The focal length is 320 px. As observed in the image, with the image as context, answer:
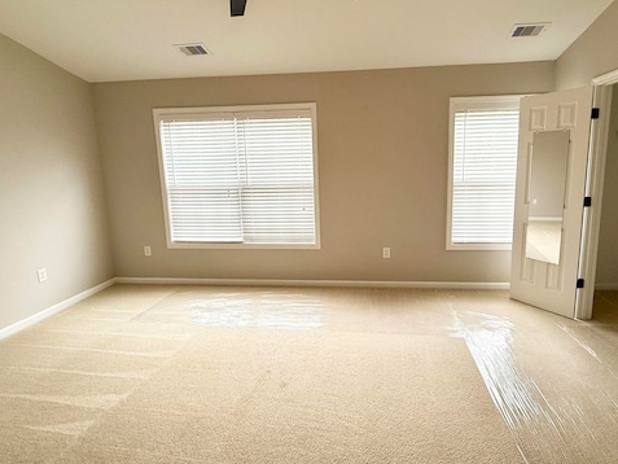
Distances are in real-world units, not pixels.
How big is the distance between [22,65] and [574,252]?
549cm

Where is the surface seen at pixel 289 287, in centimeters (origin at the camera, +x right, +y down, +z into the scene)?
(-20, 65, 405)

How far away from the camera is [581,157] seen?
98.7 inches

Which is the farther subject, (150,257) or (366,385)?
(150,257)

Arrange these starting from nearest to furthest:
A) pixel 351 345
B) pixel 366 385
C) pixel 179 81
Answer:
pixel 366 385 < pixel 351 345 < pixel 179 81

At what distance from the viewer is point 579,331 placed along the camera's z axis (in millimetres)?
2618

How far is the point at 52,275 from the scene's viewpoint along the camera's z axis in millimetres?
3796

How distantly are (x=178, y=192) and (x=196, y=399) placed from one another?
2639mm

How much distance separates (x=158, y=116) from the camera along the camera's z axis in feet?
13.0

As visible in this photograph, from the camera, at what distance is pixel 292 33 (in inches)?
112

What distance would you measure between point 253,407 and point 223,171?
2720 millimetres

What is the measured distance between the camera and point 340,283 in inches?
157

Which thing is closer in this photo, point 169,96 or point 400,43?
point 400,43

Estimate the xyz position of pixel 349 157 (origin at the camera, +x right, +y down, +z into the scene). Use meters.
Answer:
(0.48, -0.86, 3.59)

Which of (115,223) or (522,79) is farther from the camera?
(115,223)

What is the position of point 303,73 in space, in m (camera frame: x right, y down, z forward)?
(-0.03, -1.77, 3.49)

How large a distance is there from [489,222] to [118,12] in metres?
4.05

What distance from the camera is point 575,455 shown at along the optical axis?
61.7 inches

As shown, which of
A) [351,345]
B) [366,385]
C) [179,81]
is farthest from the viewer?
[179,81]

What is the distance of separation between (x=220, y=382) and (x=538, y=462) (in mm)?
1932

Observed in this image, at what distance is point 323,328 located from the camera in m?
3.03

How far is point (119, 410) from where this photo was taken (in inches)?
88.2

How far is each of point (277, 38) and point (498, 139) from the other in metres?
2.49
